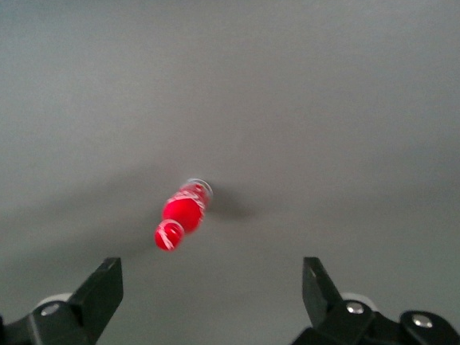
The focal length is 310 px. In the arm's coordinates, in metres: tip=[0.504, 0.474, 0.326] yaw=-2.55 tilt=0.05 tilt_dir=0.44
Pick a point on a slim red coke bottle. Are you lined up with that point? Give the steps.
Slim red coke bottle: pixel (182, 213)
Spot straight below the gripper: (233, 165)
Error right in the image ≈ -0.057 m
Error up in the image ≈ -0.038 m
Image right, in the arm's axes = (cos(yaw), sin(yaw)) = (cos(-2.55), sin(-2.55)) = (-0.830, -0.558)
Image up, in the arm's axes = (-sin(yaw), cos(yaw)) = (0.558, -0.830)
Move = error right × image right + error up × image up = -0.057 × (-0.830, -0.558) + (-0.038) × (0.558, -0.830) = (0.026, 0.063) m
Goal = tip + move = (0.504, 0.474) + (0.026, 0.063) = (0.530, 0.537) m
Distance to move = √(0.026² + 0.063²) = 0.068 m
Lined up (within 0.02 m)? 0.068 ≥ 0.02, so no
